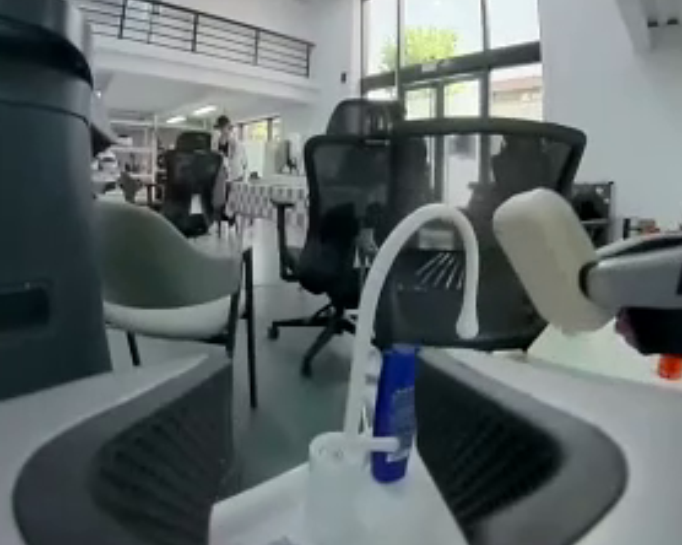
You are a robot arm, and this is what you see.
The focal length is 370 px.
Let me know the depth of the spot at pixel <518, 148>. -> Roughly 0.75 m.
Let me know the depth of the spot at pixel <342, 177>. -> Roughly 1.40 m.
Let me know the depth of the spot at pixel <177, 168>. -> Roughly 2.61 m.
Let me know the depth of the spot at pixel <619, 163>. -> Roughly 3.58 m.
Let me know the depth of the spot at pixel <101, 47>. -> Roughly 4.14 m.
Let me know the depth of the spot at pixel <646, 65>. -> Roughly 3.02 m.
